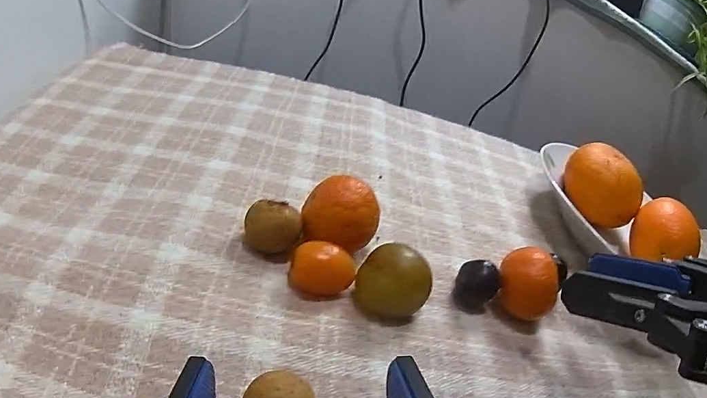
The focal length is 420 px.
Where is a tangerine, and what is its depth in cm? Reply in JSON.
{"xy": [341, 213], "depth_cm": 18.8}
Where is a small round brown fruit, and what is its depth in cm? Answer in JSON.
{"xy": [273, 225], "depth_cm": 18.7}
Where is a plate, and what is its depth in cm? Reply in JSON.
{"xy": [595, 240], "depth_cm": 22.3}
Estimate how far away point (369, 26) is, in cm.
46.8
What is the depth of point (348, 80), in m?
0.52
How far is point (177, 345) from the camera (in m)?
0.15
